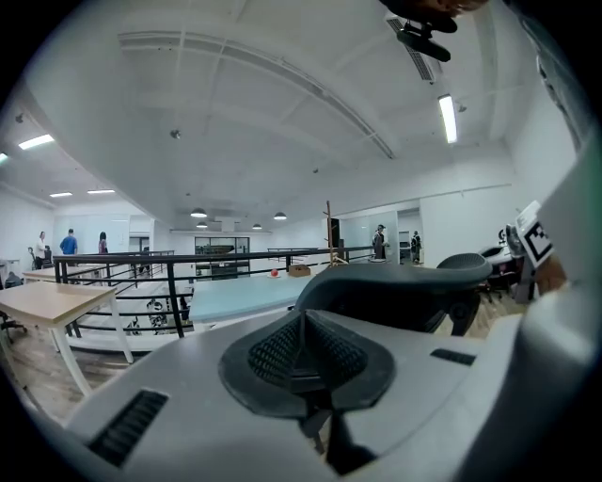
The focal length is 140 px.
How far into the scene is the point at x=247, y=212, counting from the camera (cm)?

around 600.2 cm

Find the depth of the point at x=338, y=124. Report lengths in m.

around 2.520 m

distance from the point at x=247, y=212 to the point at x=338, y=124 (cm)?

around 485.5 cm

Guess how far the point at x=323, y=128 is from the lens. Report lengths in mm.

around 2637 mm

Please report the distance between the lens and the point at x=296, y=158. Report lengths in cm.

around 363.8 cm

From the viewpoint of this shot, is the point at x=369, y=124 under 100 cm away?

no

